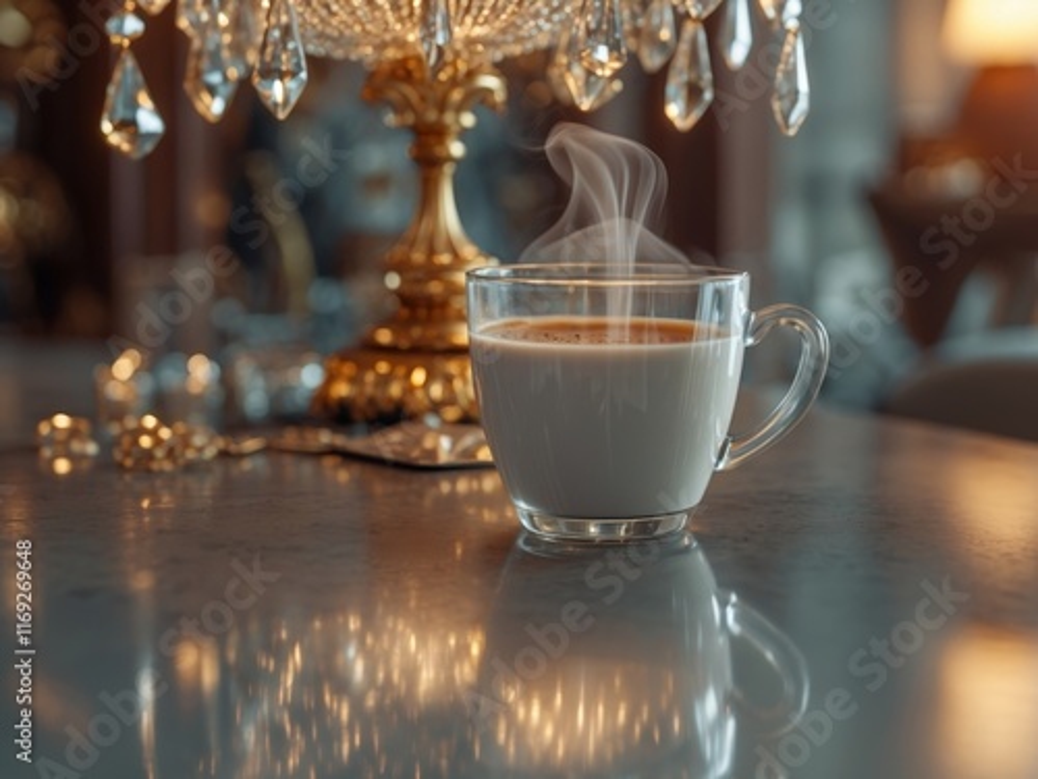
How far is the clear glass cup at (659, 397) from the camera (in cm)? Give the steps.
Edges: (471, 366), (827, 366)
Actual size ≈ 13.9 cm
Apparent size = 827 - 471 = 356 px
Focal length ≈ 1530 px
Distance = focal length × actual size / apparent size = 1530 × 13.9 / 356 = 59.7 cm
